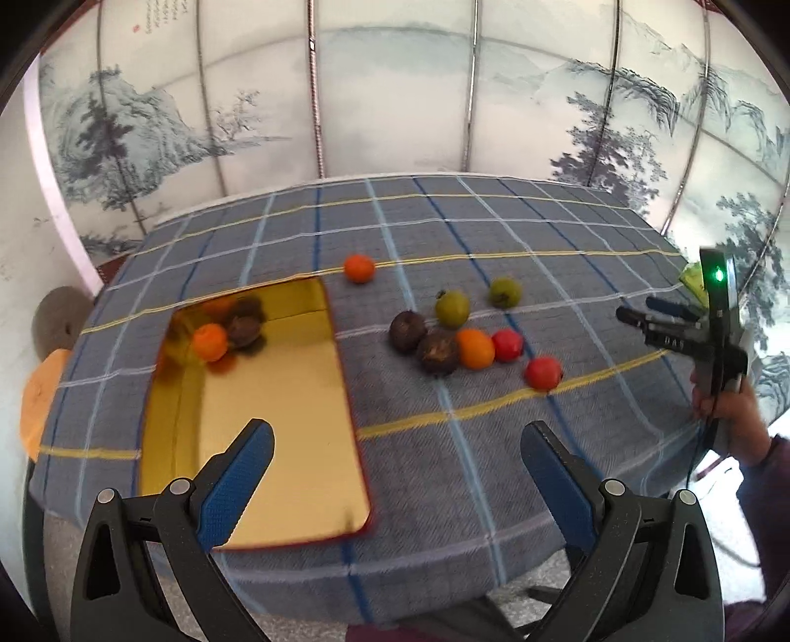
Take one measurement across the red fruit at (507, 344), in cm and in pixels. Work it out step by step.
Actual size ≈ 3.1 cm
Endpoints: (505, 329), (511, 361)
Size in the image = √((511 − 505)² + (361 − 329)²) = 33 px
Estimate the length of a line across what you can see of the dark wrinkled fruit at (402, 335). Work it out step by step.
Actual size ≈ 4.0 cm
Endpoints: (394, 348), (418, 313)
Size in the image = √((418 − 394)² + (348 − 313)²) = 42 px
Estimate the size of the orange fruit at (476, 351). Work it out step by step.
Actual size ≈ 3.8 cm
Endpoints: (472, 328), (480, 369)
Size in the image = √((480 − 472)² + (369 − 328)²) = 42 px
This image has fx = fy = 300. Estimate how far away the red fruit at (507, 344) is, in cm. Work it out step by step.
Distance = focal length × actual size / size in the image = 300 × 3.1 / 33 = 28.2 cm
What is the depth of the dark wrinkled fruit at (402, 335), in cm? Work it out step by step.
Distance = focal length × actual size / size in the image = 300 × 4.0 / 42 = 28.6 cm
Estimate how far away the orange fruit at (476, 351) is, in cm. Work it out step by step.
Distance = focal length × actual size / size in the image = 300 × 3.8 / 42 = 27.1 cm
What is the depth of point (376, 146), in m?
0.854
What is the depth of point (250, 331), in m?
0.285
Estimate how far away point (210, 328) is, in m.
0.268
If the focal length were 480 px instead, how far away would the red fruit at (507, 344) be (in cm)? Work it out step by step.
Distance = focal length × actual size / size in the image = 480 × 3.1 / 33 = 45.1 cm
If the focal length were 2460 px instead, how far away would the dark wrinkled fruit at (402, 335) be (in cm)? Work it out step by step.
Distance = focal length × actual size / size in the image = 2460 × 4.0 / 42 = 234.3 cm
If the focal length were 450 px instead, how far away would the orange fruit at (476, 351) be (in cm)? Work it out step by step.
Distance = focal length × actual size / size in the image = 450 × 3.8 / 42 = 40.7 cm
